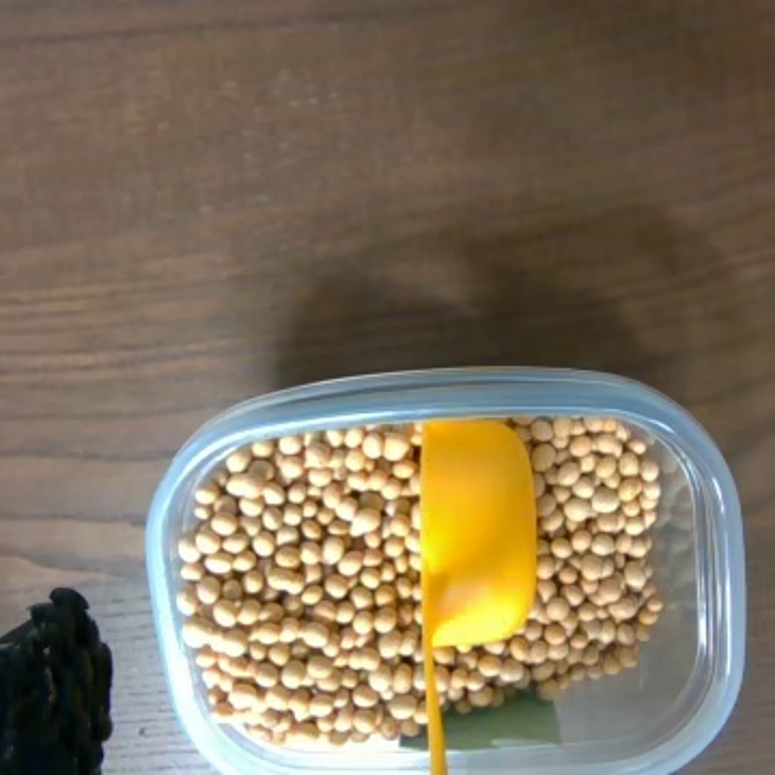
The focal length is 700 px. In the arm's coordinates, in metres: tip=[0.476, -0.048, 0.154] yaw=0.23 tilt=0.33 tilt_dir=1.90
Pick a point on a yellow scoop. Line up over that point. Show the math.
Yellow scoop: pixel (474, 528)
Spot straight below the gripper: (440, 472)
Error right in the image ≈ 0.010 m
Error up in the image ≈ -0.016 m
Image right, in the arm's axes = (cos(yaw), sin(yaw)) = (cos(0.23), sin(0.23)) = (0.974, 0.228)
Image up, in the arm's axes = (-sin(yaw), cos(yaw)) = (-0.228, 0.974)
Move = error right * image right + error up * image up = 0.010 * (0.974, 0.228) + (-0.016) * (-0.228, 0.974) = (0.013, -0.013) m
New position = tip + move = (0.476, -0.048) + (0.013, -0.013) = (0.489, -0.061) m
Length of the move = sqrt(0.013^2 + (-0.013)^2) = 0.018 m
Lined up before the move (within 0.02 m)? 0.018 < 0.02, so yes
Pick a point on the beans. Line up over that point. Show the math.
Beans: pixel (304, 582)
Spot straight below the gripper: (440, 472)
Error right in the image ≈ -0.040 m
Error up in the image ≈ -0.033 m
Image right, in the arm's axes = (cos(yaw), sin(yaw)) = (cos(0.23), sin(0.23)) = (0.974, 0.228)
Image up, in the arm's axes = (-sin(yaw), cos(yaw)) = (-0.228, 0.974)
Move = error right * image right + error up * image up = -0.040 * (0.974, 0.228) + (-0.033) * (-0.228, 0.974) = (-0.031, -0.041) m
New position = tip + move = (0.476, -0.048) + (-0.031, -0.041) = (0.445, -0.089) m
Length of the move = sqrt((-0.031)^2 + (-0.041)^2) = 0.051 m
Lined up before the move (within 0.02 m)? 0.051 >= 0.02, so no
